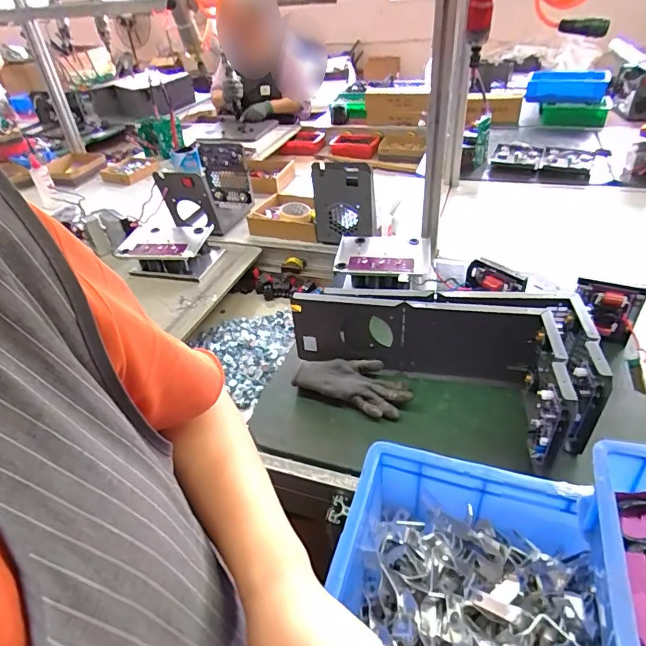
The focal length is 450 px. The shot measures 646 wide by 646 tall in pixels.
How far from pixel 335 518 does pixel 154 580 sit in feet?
1.394

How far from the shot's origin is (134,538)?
0.215m

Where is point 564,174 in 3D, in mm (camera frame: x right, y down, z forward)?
(744, -458, 1390)

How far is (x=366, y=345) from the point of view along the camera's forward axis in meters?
0.786

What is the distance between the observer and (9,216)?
8.08 inches

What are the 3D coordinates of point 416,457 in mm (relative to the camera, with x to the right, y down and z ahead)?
(101, 144, 485)

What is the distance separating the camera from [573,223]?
143.5cm

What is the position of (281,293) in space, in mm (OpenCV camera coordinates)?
(-102, -74, 1125)

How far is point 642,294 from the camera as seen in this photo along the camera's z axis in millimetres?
735

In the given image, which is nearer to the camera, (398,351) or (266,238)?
(398,351)

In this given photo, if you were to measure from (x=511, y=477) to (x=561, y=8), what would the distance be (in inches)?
28.51

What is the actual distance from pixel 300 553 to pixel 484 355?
52.2 centimetres

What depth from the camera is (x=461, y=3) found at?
0.807 m

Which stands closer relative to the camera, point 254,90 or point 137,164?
point 137,164

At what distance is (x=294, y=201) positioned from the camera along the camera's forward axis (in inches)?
50.74

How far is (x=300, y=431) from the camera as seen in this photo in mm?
701

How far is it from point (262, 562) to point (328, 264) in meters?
0.925

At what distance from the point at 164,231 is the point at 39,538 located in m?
1.115

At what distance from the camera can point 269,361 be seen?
36.05 inches

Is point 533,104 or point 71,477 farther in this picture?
point 533,104

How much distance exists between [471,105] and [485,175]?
0.647 metres

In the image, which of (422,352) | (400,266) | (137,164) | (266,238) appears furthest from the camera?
(137,164)

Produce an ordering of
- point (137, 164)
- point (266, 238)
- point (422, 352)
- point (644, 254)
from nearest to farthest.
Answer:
point (422, 352)
point (266, 238)
point (644, 254)
point (137, 164)
